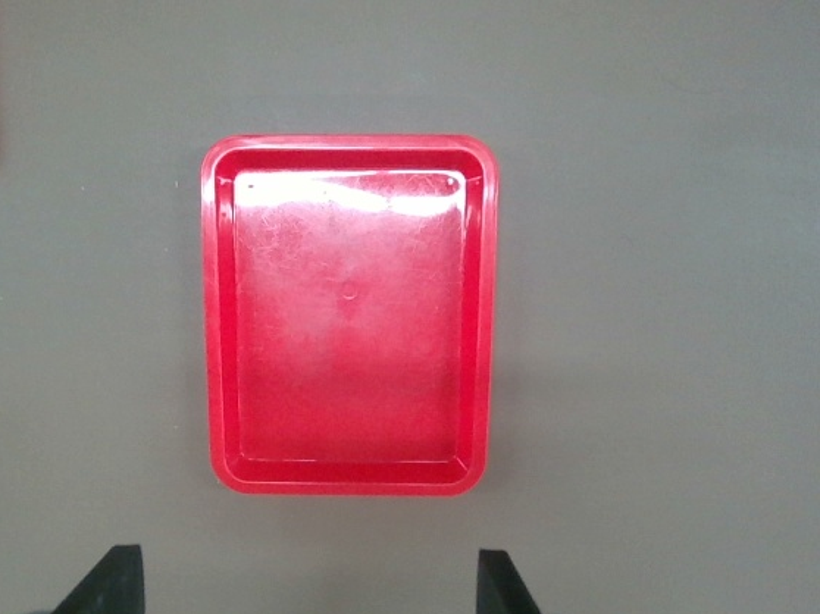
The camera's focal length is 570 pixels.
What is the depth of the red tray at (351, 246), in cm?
53.0
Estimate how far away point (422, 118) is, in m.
0.522
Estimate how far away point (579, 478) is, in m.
0.575
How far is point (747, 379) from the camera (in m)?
0.555
